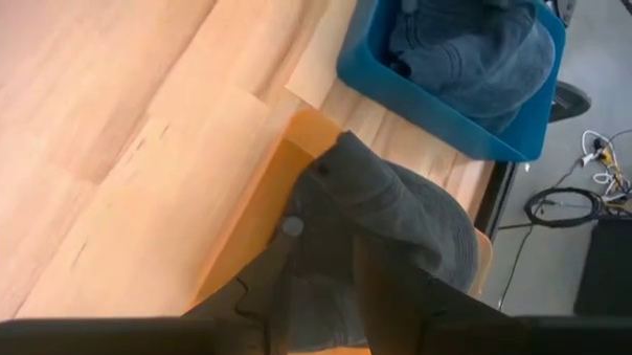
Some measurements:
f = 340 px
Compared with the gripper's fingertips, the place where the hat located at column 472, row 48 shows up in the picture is higher.
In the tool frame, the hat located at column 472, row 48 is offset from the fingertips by 16 cm to the right, 7 cm up and 25 cm forward.
